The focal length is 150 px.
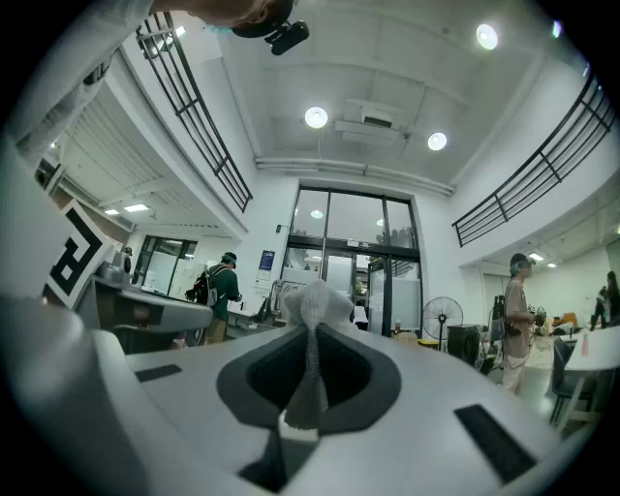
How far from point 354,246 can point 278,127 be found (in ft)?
12.58

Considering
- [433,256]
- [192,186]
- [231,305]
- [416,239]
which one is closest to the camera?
[192,186]

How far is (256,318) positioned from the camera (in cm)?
259.6

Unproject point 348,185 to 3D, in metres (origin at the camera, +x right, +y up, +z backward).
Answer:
(1.070, 2.010, -4.139)

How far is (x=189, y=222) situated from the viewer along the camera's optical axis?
10.571ft

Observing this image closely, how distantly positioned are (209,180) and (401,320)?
481.4cm

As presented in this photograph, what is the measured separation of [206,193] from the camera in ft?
6.54

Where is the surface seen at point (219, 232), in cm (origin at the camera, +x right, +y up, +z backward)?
(-244.3, 49.2, -342.4)

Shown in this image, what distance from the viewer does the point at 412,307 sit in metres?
3.04

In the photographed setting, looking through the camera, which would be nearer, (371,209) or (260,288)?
(260,288)

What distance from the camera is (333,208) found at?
13.893ft

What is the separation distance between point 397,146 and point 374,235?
2.70m

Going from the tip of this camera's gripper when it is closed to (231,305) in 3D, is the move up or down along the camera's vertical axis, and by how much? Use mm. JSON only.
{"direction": "down", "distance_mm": 1090}

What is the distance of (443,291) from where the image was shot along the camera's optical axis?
9.191 feet

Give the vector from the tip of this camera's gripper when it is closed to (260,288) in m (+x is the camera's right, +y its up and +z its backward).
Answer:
(-1.117, -0.723, -2.854)

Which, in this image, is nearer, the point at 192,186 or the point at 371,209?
the point at 192,186

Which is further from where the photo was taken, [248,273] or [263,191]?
[263,191]

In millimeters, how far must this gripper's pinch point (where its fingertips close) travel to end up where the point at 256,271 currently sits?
3277

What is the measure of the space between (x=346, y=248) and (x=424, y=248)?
2.16 m

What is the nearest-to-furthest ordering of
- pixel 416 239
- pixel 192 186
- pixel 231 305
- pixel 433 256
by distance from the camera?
pixel 192 186
pixel 231 305
pixel 433 256
pixel 416 239

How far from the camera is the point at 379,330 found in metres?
2.88

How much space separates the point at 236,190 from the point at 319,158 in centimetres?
262.2

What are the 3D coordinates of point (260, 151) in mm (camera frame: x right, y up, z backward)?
(-1571, 2984, -3710)

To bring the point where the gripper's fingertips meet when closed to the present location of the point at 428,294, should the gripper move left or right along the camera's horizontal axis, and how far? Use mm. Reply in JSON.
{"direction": "right", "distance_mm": 2758}

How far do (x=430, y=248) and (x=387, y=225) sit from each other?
138.0 centimetres

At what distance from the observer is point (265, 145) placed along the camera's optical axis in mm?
3693

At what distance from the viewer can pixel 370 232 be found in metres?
3.90
